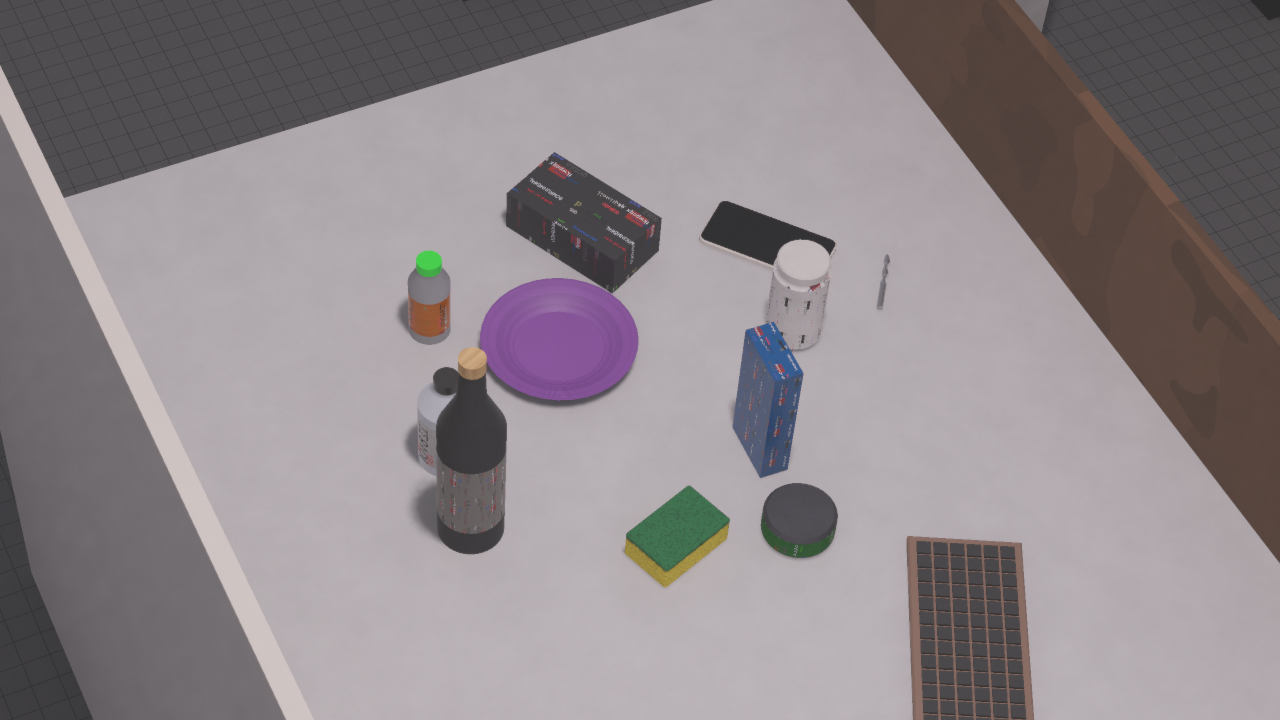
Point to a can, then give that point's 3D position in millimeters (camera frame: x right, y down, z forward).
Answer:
[799, 520], at (179, 180, 2936)

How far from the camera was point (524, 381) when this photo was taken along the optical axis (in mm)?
3069

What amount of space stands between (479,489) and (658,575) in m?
0.23

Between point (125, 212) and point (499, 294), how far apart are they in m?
0.48

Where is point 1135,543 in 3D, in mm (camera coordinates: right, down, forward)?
(566, 210, 2985)

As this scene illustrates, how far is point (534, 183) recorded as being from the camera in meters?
3.20

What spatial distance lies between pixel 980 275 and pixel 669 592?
0.62 metres

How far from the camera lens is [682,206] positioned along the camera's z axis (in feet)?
10.75

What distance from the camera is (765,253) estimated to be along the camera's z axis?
3223 mm

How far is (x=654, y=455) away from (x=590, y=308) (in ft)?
0.74

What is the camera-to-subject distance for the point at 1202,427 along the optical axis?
3.04 m

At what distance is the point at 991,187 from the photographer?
3326 mm

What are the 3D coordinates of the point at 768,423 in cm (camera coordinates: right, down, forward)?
(14.4, 7.1, 293.3)

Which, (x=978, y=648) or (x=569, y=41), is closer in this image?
(x=978, y=648)

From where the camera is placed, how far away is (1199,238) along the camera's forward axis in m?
2.93

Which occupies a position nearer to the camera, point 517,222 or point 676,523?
point 676,523

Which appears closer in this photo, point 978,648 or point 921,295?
point 978,648

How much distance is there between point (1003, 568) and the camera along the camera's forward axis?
115.44 inches
